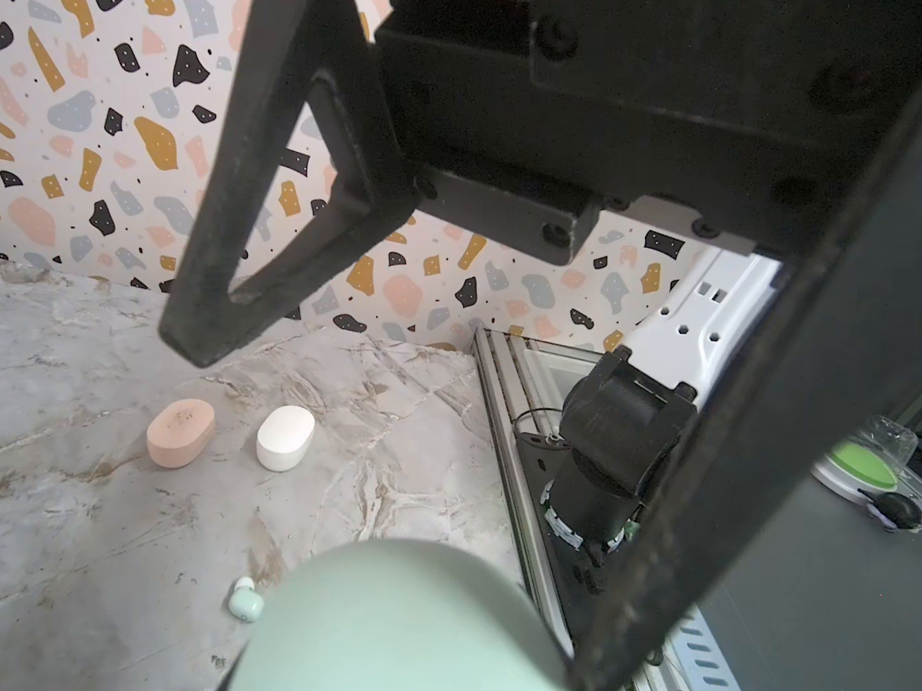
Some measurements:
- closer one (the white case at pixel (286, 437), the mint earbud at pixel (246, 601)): The mint earbud.
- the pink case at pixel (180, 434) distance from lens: 36.6 cm.
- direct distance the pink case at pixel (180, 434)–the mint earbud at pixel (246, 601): 13.8 cm.
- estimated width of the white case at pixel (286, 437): 4.5 cm.
